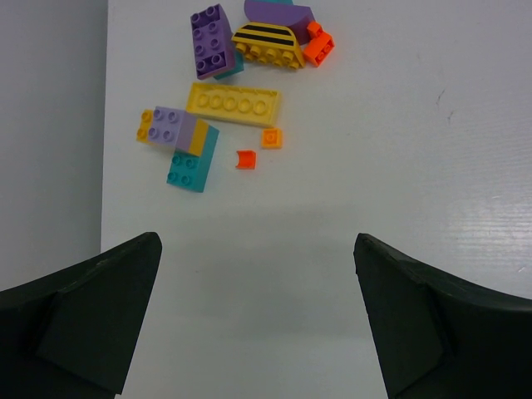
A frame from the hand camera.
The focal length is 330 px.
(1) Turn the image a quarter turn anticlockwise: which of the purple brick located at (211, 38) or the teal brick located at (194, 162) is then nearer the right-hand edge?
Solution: the teal brick
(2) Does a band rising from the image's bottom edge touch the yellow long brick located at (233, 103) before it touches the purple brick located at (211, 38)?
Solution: yes
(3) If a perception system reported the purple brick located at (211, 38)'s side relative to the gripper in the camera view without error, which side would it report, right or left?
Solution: left
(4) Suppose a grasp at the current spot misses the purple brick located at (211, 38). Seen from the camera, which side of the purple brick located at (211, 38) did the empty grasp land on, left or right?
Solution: right
